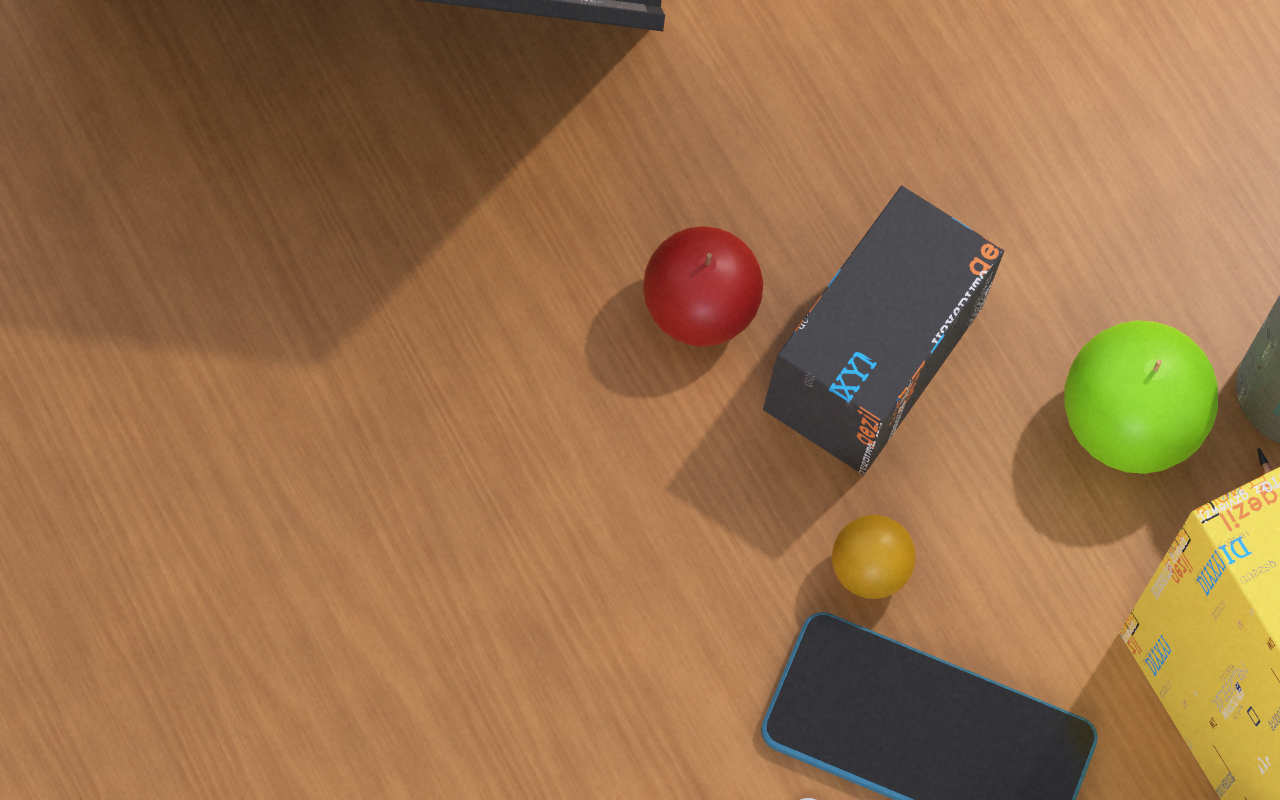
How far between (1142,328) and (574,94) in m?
0.337

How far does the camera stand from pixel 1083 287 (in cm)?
189.1

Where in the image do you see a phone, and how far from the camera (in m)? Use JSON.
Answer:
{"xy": [919, 722], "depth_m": 1.783}

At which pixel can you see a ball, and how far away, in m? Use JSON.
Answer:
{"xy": [873, 556], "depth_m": 1.780}

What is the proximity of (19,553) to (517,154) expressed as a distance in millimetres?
343

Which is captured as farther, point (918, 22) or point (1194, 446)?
point (918, 22)

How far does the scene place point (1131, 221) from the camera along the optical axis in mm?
1908

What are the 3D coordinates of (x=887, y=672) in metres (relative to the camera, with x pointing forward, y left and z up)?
(1.792, -0.126, -0.139)

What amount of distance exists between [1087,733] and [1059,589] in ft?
0.265

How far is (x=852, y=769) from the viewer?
1771 millimetres

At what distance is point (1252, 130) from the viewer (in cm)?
193.5

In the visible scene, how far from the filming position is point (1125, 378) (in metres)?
1.795

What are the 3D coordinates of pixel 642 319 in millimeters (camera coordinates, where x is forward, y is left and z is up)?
(1867, -1, 43)

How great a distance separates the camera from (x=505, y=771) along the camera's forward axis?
1768mm

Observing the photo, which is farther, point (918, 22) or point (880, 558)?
point (918, 22)

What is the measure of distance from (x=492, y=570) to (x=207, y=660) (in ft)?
0.499

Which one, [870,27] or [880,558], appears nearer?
[880,558]

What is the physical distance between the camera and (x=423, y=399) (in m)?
1.841

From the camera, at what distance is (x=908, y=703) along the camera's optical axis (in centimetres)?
178.7
